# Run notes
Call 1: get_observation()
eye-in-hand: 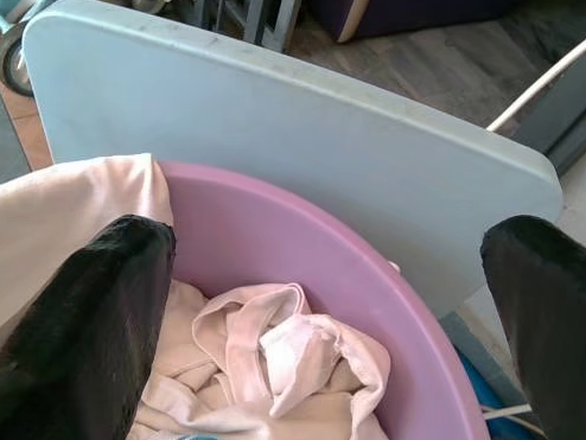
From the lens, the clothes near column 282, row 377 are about 11.6 inches away.
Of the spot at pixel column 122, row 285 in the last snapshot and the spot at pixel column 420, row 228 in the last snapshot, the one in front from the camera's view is the spot at pixel column 122, row 285 in the last snapshot.
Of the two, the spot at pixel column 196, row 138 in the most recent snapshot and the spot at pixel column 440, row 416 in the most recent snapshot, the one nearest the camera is the spot at pixel column 440, row 416 in the most recent snapshot.
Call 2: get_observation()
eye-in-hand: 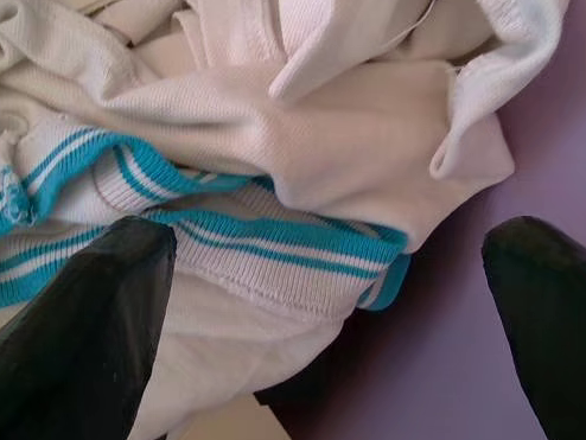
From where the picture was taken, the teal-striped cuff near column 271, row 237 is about 5.4 inches away.
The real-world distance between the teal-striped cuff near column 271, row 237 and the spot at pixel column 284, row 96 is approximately 1.5 inches.
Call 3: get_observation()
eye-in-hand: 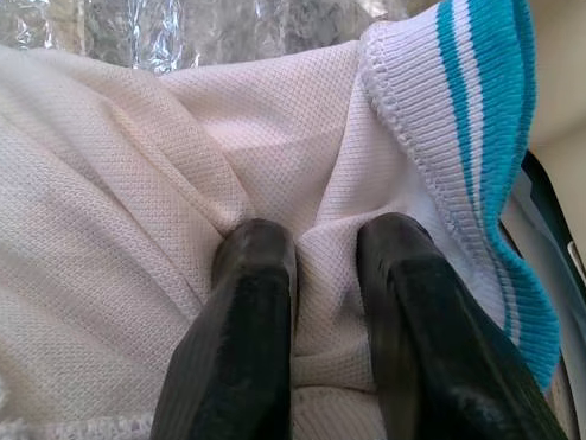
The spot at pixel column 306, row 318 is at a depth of 3.7 inches.
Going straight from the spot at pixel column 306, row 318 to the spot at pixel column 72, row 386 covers 1.6 inches.
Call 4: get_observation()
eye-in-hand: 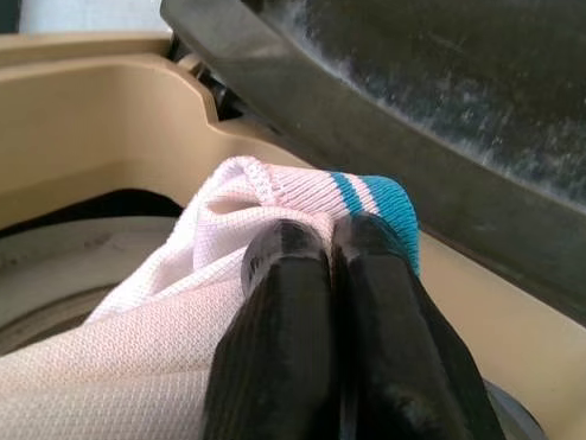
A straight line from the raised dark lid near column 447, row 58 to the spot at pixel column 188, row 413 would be 10.0 inches long.
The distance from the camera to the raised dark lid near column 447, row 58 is 10.8 inches.
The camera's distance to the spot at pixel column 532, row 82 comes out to 10.2 inches.
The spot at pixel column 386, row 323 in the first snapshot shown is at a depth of 11.5 inches.
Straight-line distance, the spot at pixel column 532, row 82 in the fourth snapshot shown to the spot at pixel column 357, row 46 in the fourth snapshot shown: 4.0 inches.
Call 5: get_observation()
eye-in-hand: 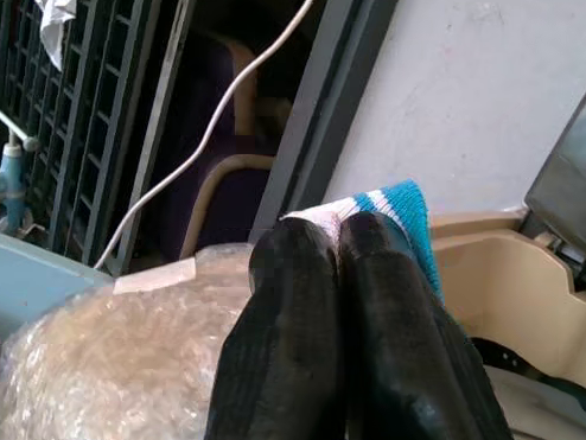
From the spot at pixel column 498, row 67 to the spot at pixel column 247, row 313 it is 25.6 inches.
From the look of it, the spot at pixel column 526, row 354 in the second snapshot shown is 3.4 inches from the camera.
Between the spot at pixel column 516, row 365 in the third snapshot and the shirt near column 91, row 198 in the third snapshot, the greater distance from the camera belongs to the shirt near column 91, row 198 in the third snapshot.
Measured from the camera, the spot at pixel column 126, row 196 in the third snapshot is 3.4 inches away.
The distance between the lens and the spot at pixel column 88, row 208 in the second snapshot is 5.1 inches.
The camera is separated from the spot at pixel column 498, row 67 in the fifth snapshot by 24.3 inches.
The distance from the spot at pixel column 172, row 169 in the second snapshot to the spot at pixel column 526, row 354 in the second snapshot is 3.6 inches.
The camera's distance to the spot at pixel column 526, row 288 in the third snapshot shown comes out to 3.5 inches.
